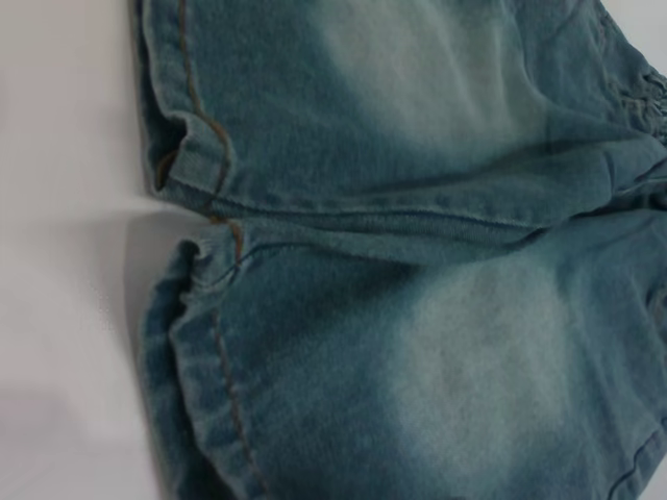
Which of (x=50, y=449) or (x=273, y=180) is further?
(x=273, y=180)

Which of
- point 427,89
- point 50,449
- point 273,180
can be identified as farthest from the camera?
point 427,89

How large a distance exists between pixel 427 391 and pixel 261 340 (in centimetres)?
8.0

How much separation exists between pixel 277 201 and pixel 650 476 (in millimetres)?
298

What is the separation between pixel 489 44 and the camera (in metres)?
0.332

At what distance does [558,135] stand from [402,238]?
201 mm

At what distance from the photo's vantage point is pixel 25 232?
141mm

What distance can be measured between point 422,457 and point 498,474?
0.049 m

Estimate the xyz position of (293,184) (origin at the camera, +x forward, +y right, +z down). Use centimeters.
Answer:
(19.9, -1.0, -2.1)

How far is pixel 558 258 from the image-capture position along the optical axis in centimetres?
33.4

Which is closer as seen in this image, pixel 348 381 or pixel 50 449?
pixel 50 449

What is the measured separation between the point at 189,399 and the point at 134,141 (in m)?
0.068

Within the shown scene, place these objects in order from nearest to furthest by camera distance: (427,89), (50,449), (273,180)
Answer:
(50,449) → (273,180) → (427,89)

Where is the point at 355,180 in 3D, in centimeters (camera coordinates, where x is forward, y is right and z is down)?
(22.5, 1.1, -2.6)

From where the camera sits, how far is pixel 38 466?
131 mm

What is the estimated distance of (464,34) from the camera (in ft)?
1.032

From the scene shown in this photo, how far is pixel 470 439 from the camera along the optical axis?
0.239m

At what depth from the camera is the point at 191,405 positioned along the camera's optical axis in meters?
0.154

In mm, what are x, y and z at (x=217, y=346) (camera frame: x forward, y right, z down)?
(163, -28, 24)

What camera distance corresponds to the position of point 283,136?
0.661 ft

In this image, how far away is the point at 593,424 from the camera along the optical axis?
0.325m

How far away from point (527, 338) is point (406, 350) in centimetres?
9.2

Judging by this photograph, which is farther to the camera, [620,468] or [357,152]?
[620,468]
